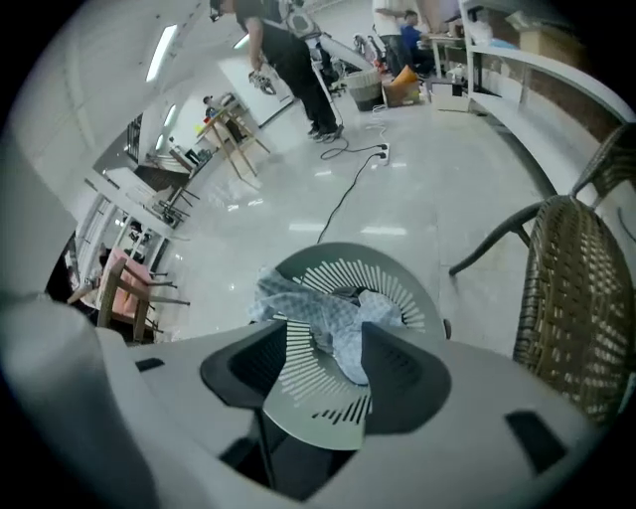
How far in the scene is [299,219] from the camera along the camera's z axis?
86.3 centimetres

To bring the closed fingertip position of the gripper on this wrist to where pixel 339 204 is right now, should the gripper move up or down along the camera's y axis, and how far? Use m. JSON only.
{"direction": "up", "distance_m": 0.309}

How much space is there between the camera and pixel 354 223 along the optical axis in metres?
0.71

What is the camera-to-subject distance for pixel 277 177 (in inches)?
46.73

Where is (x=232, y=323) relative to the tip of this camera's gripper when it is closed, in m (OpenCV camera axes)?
(-0.513, 0.365, 0.627)

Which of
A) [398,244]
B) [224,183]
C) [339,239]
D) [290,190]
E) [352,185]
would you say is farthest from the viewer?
[224,183]

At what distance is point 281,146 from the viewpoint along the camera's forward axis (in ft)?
4.91

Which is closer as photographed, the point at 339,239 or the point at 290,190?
the point at 339,239

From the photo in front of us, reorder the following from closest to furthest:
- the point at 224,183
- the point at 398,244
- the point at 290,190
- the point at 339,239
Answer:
the point at 398,244
the point at 339,239
the point at 290,190
the point at 224,183

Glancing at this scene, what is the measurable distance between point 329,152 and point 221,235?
3.795ft

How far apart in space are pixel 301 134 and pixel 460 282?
1922mm

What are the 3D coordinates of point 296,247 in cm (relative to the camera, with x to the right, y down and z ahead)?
(-13.7, -2.1, 78.5)

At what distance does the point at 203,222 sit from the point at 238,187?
64.4 cm

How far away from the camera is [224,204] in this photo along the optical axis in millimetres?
1441

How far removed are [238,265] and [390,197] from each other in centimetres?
98.5

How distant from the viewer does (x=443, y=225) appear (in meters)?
0.54

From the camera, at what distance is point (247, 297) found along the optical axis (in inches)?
30.15

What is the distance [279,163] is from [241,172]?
0.71m

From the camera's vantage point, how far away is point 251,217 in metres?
1.08

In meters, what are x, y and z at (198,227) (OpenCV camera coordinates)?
(-1.550, -0.297, 1.540)

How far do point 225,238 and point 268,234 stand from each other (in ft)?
1.71

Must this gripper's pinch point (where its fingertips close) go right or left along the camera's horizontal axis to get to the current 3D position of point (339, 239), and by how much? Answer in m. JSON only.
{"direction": "right", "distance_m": 0.088}

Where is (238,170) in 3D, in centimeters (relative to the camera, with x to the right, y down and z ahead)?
(-115.4, -110.1, 174.1)

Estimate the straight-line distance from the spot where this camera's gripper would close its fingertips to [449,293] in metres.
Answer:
0.58

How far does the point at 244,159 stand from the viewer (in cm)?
129.9

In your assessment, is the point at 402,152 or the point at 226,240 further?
the point at 226,240
